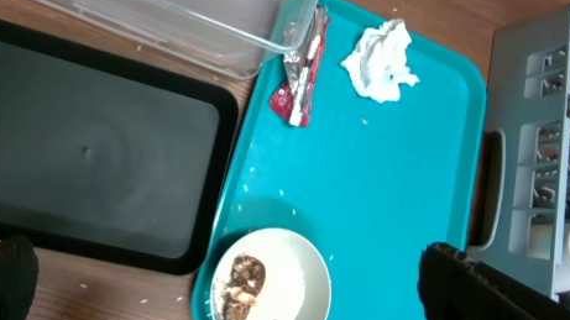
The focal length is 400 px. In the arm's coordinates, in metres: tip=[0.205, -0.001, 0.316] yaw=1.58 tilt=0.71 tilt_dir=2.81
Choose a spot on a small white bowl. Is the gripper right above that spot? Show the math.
Small white bowl: pixel (268, 237)
Spot straight below the gripper: (136, 211)
Gap right in the image ≈ 0.131 m
Gap up in the image ≈ -0.025 m
Image right, in the arm's axes = (cos(yaw), sin(yaw)) = (cos(1.58), sin(1.58)) = (-0.009, 1.000)
Image up, in the arm's axes = (-sin(yaw), cos(yaw)) = (-1.000, -0.009)
Move = gap right × image right + gap up × image up = 0.131 × (-0.009, 1.000) + (-0.025) × (-1.000, -0.009) = (0.024, 0.131) m
Goal = tip + move = (0.205, -0.001) + (0.024, 0.131) = (0.229, 0.130) m
Length of the move = √(0.024² + 0.131²) = 0.133 m
Lined up (within 0.02 m)? 0.133 ≥ 0.02, so no
